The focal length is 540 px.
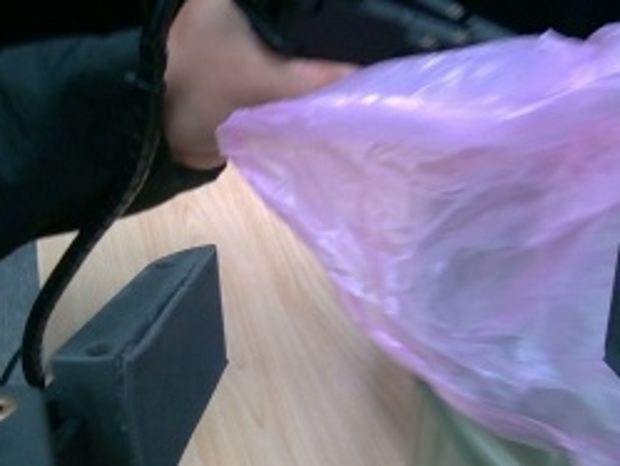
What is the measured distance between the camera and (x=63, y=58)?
25.3 cm

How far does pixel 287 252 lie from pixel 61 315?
0.183 m

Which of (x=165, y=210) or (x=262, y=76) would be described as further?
(x=165, y=210)

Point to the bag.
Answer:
(494, 262)

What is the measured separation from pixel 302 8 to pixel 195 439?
0.277 m

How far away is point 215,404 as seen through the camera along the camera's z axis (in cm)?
37.4

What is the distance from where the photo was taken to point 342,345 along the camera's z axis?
0.411m

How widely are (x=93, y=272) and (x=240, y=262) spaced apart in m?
0.118

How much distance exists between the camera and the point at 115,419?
0.066m

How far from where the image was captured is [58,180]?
0.267 meters

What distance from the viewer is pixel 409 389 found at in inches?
15.02

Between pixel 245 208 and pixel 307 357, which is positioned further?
pixel 245 208

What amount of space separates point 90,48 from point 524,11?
143.0 cm

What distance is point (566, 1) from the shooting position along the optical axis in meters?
1.368

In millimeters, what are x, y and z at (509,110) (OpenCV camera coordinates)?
(51, -31, 135)

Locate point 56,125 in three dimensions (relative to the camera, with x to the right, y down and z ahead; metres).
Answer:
(-0.112, -0.048, 0.254)

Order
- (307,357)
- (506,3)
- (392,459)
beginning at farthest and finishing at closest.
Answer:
(506,3)
(307,357)
(392,459)

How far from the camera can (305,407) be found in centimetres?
37.2
